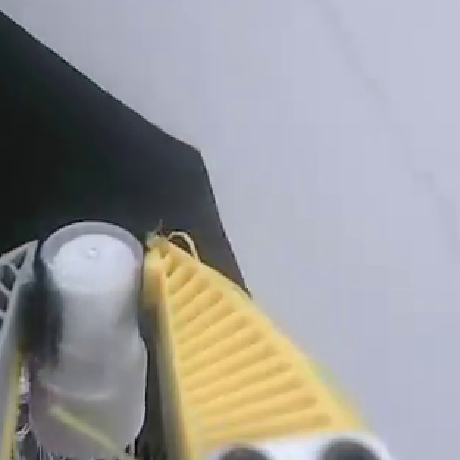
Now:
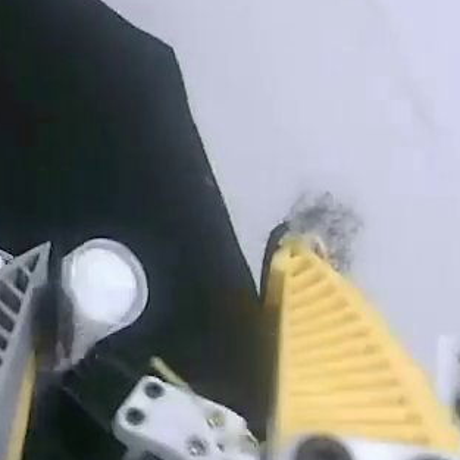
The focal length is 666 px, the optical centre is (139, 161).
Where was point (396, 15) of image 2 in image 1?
[417, 119]
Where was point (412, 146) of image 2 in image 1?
[441, 247]
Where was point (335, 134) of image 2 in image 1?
[363, 235]
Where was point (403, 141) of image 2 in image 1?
[432, 243]
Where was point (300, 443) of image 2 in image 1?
on the gripper
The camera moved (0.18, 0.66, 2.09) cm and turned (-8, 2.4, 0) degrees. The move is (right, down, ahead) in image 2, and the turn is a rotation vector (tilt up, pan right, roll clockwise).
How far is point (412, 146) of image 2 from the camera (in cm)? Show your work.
In image 1: (441, 247)
Lens distortion: small
Without the rotation = (441, 247) rotated by (8, -2.4, 0) degrees = (406, 153)
Shift in y = 153 - 146 = 7 px, too small to triangulate
Estimated depth: about 72.1 cm
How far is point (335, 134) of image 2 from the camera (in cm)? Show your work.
In image 1: (363, 235)
Lens distortion: small
Without the rotation = (363, 235) rotated by (8, -2.4, 0) degrees = (331, 141)
Shift in y = 141 - 134 = 7 px, too small to triangulate
Estimated depth: about 75.5 cm
